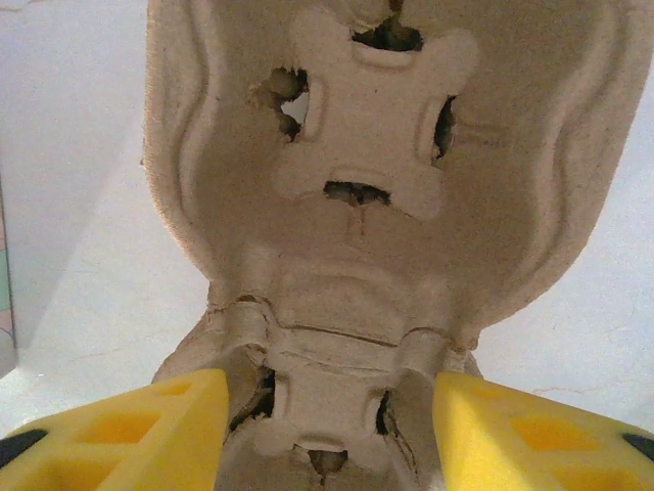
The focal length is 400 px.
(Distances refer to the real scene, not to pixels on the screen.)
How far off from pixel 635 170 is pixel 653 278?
5.1cm

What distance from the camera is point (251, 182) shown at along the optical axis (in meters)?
0.11

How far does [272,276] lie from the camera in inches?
4.01

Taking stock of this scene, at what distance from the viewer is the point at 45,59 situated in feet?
0.56

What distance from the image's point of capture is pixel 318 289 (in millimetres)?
99

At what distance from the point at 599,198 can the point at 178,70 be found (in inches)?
3.81

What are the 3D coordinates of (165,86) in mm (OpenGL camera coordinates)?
(-35, 35, -88)

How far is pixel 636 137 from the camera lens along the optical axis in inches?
6.46

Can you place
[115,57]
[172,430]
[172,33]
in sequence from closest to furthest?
[172,430] < [172,33] < [115,57]

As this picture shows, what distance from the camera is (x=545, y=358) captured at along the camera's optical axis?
19.2cm

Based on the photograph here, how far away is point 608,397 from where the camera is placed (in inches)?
7.70

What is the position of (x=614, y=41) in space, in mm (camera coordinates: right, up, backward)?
(57, 40, -79)

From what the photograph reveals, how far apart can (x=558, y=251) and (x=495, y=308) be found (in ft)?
0.06

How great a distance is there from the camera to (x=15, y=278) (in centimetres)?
19.8

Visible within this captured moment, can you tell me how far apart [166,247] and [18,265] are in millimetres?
77

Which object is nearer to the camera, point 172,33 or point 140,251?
point 172,33

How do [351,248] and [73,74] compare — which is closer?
[351,248]

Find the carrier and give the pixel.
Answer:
[368,153]
